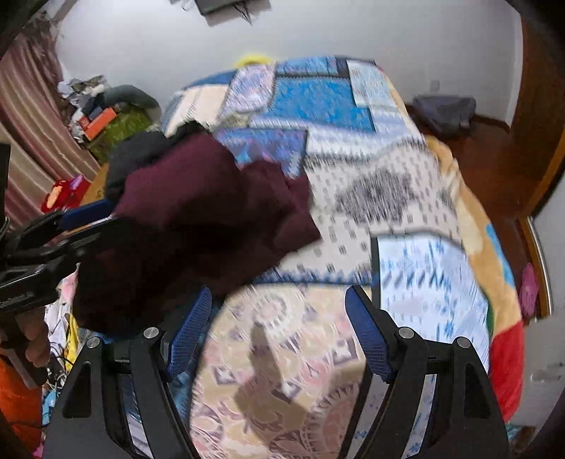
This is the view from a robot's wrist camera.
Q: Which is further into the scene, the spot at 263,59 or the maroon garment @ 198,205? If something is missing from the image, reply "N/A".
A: The spot at 263,59.
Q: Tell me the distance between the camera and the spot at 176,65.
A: 42.8 inches.
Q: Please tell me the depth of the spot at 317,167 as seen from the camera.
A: 13.4 inches.
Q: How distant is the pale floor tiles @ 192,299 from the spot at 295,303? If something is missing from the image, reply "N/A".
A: N/A
